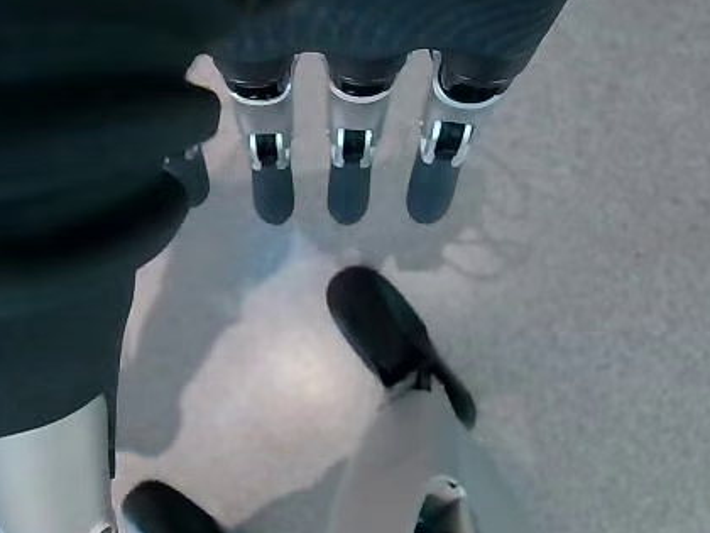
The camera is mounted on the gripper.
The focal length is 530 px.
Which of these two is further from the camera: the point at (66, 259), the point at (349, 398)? point at (349, 398)
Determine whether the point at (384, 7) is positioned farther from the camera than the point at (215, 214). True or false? false
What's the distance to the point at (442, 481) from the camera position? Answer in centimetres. 19.7
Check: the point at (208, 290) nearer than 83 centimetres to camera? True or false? true
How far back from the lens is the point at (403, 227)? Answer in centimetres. 54.0
